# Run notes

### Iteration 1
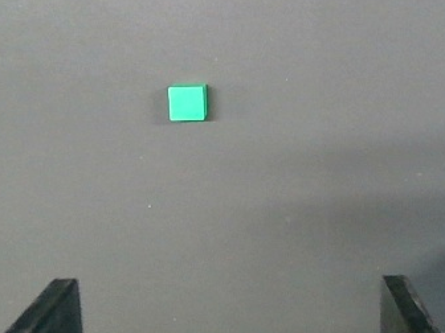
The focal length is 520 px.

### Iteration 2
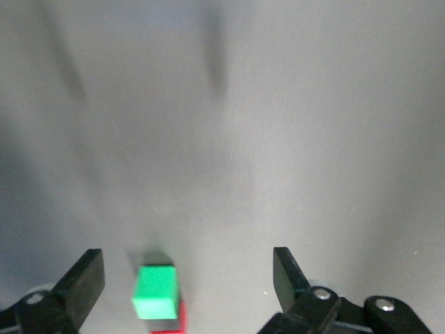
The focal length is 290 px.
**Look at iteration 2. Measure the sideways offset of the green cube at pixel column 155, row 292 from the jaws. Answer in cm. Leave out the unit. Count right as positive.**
-3.9

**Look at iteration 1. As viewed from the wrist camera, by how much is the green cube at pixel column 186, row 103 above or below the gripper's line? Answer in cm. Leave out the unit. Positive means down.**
-4.3

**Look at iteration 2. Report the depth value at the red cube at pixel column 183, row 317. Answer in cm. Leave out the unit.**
33.8

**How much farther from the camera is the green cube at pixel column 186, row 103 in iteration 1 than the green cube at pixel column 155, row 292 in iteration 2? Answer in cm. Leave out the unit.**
29.2

